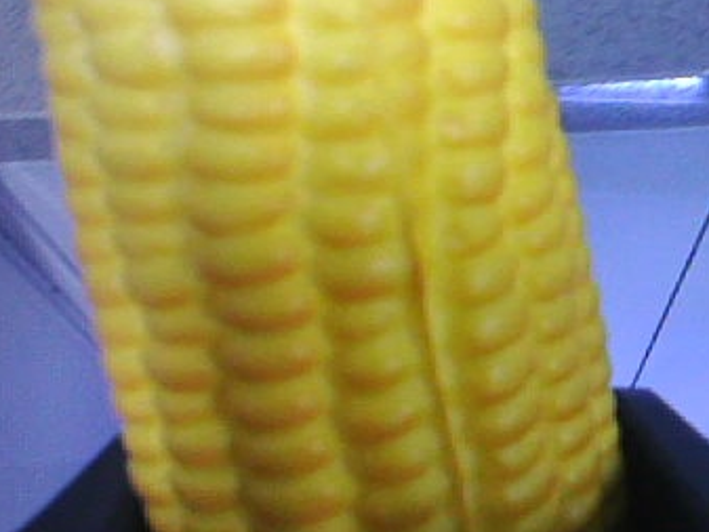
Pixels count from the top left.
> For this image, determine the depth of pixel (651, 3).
0.469 metres
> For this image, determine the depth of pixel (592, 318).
0.098 metres
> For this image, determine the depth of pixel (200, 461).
0.090 metres
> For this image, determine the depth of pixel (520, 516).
0.092 metres
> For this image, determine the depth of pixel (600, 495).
0.099 metres
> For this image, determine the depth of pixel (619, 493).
0.102 metres
